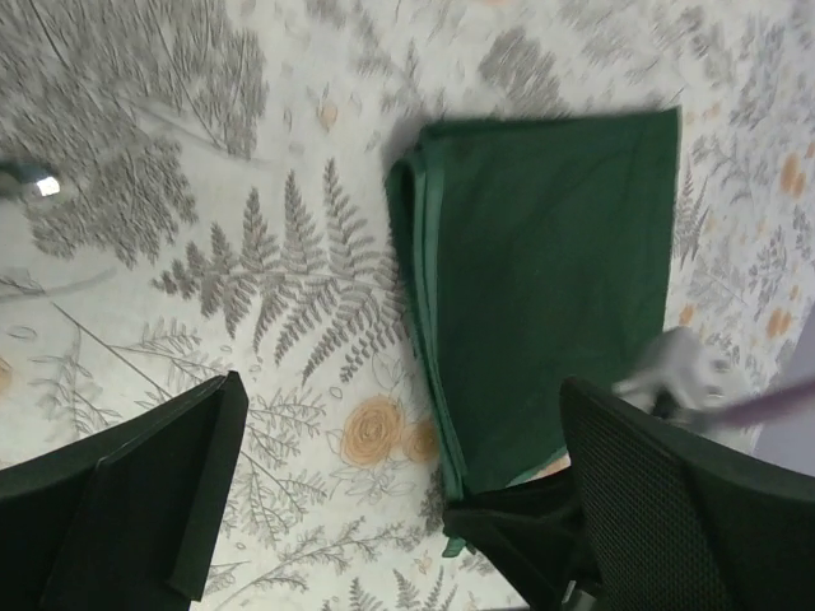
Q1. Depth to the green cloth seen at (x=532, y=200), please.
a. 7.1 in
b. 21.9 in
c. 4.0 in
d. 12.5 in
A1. d

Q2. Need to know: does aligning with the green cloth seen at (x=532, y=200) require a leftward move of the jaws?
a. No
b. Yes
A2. a

